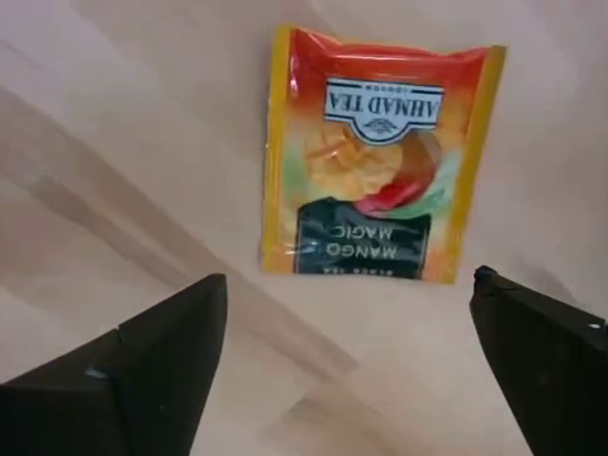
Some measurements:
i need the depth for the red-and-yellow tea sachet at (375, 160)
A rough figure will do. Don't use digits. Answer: Twelve centimetres
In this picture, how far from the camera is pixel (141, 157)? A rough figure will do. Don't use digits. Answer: Twelve centimetres
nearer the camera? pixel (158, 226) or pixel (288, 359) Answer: Pixel (158, 226)
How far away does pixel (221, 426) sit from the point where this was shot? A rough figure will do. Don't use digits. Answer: Seventeen centimetres
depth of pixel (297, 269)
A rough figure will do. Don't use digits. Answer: Fourteen centimetres
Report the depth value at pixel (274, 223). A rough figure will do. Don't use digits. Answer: Thirteen centimetres
